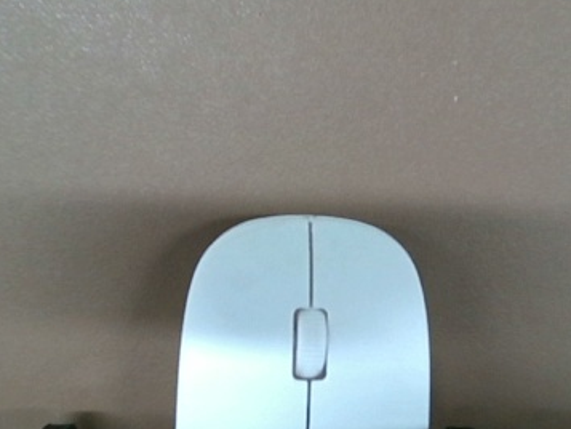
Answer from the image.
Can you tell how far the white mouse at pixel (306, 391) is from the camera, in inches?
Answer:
That's 5.4 inches.
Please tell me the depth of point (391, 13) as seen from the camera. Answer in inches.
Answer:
Around 5.8 inches.
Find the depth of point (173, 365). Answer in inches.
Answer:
Estimated at 6.2 inches.
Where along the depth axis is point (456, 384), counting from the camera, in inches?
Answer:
It's about 6.5 inches away.
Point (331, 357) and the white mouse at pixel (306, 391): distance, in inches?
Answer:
Approximately 0.4 inches.
